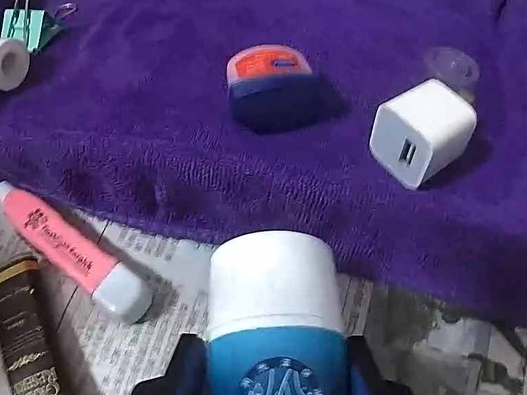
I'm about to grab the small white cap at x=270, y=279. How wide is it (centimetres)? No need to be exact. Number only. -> 3
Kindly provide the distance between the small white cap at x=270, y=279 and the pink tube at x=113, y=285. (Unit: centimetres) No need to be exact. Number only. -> 5
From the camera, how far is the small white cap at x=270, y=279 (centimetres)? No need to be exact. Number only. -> 10
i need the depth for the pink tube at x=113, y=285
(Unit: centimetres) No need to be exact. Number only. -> 13
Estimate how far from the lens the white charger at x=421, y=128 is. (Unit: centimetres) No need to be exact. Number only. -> 13
